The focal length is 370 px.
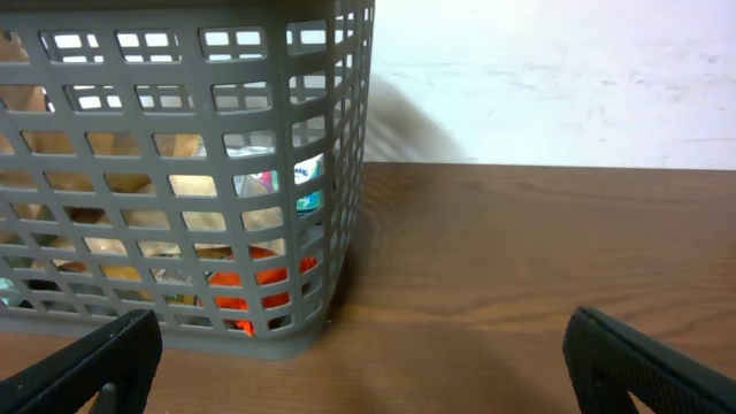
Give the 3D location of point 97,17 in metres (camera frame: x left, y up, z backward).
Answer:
(0.106, 0.074, -0.146)

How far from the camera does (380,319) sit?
32.8 cm

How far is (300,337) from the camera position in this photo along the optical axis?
28.9 centimetres

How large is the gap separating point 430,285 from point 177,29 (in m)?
0.297

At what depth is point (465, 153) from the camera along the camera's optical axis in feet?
1.988

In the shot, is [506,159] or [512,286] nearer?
[512,286]

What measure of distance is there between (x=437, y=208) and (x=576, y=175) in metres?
0.244

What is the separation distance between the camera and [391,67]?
0.551 m

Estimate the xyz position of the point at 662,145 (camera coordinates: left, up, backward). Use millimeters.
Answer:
(-450, 91, -557)

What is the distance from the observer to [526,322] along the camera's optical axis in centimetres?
32.0

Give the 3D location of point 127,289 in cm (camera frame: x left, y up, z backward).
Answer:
(15.9, -5.6, -24.8)

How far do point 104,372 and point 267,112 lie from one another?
0.126 meters

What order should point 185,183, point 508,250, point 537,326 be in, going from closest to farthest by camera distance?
point 185,183 < point 537,326 < point 508,250

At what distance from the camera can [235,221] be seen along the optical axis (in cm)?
20.1

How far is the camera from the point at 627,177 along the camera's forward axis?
0.555 meters

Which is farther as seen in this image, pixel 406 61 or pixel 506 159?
pixel 506 159

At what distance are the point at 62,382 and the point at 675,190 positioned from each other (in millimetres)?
666

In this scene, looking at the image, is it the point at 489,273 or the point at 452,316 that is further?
the point at 489,273

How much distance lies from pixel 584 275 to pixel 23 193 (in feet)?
1.477

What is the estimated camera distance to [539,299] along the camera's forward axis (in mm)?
344

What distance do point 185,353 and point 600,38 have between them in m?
0.609

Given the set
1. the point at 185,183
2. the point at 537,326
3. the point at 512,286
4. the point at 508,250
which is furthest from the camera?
the point at 508,250

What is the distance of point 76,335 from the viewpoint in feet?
1.025
